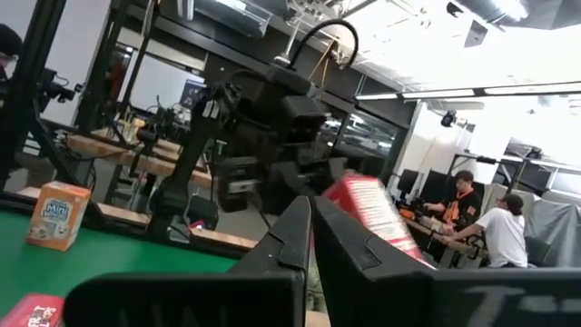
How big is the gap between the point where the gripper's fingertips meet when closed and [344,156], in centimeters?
24.8

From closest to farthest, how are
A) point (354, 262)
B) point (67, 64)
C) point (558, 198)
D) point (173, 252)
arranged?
point (354, 262), point (173, 252), point (67, 64), point (558, 198)

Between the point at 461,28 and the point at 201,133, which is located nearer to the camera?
the point at 201,133

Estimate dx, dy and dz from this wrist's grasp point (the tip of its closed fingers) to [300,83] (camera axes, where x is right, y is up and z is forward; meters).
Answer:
(0.004, 0.117, 0.253)

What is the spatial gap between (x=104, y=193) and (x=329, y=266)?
297.2cm

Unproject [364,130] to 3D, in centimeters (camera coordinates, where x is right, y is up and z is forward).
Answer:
(135.7, 61.4, 535.9)

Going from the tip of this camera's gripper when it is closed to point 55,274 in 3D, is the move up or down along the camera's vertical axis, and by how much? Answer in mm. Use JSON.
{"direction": "down", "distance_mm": 177}

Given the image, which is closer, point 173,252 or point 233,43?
point 173,252

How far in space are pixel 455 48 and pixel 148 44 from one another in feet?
14.552

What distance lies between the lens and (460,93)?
448.9 cm

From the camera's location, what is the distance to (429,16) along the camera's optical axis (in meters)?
3.614

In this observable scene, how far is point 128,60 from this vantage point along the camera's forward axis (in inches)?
163.36

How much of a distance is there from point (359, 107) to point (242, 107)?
5.172 meters

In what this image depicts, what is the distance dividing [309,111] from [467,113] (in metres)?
5.567

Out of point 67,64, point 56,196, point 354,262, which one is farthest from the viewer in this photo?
point 67,64

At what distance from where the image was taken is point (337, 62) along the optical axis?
16.732ft

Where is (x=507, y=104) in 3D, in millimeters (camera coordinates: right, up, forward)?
(3421, 948, 4624)

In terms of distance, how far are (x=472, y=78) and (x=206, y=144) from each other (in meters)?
4.886

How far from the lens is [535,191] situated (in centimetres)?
431.6

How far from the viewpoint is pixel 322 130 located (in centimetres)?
34.1

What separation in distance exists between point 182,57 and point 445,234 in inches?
174.91

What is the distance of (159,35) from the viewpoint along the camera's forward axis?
4.583 m

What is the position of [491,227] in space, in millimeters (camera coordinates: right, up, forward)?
(2155, -671, 3138)

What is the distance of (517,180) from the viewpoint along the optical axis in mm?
4059

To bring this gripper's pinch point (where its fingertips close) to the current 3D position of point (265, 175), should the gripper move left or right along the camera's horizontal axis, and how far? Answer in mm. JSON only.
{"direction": "left", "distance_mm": 34}

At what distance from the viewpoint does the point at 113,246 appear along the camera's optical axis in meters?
0.680

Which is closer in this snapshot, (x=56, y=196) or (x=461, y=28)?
(x=56, y=196)
